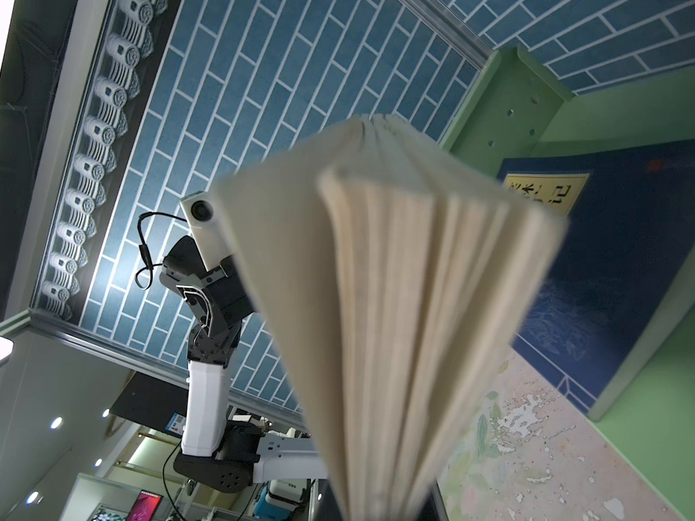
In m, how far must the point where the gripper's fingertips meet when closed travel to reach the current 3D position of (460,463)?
0.56

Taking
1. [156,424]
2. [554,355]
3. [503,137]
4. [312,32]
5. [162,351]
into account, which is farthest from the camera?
[156,424]

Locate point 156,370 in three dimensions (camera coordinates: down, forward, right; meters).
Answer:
(0.278, 0.825, -0.509)

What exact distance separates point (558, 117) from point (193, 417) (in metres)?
0.57

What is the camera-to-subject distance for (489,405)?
0.52 meters

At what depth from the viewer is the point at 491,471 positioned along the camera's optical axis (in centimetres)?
45.8

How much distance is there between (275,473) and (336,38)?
0.79 meters

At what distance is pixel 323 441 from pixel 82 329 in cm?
100.8

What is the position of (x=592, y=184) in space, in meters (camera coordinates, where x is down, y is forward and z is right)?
(-0.045, 0.177, 0.156)

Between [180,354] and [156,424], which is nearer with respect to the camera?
[180,354]

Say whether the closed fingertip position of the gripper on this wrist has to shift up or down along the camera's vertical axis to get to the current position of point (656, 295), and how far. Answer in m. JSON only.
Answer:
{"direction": "up", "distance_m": 0.040}

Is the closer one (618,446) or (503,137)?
(618,446)

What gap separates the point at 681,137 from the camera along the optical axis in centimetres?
15.9

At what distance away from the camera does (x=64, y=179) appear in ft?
2.29

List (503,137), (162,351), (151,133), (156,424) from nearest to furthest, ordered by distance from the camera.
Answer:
(503,137), (151,133), (162,351), (156,424)

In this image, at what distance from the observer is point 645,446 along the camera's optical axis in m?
0.11

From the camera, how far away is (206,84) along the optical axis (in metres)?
0.65

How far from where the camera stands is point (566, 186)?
199 mm

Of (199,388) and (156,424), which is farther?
(156,424)

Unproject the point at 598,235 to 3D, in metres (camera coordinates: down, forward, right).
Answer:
(-0.013, 0.160, 0.146)

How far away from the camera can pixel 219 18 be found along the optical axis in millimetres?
618

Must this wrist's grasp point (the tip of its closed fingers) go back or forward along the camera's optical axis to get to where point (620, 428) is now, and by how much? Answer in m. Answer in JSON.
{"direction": "forward", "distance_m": 0.032}

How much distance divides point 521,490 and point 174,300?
2.725 feet

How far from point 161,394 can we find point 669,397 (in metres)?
1.13

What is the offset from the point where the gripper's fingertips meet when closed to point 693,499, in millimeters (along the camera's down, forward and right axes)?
(28, 3, 121)

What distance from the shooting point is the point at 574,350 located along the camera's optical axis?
0.15 metres

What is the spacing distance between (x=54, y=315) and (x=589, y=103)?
3.677 ft
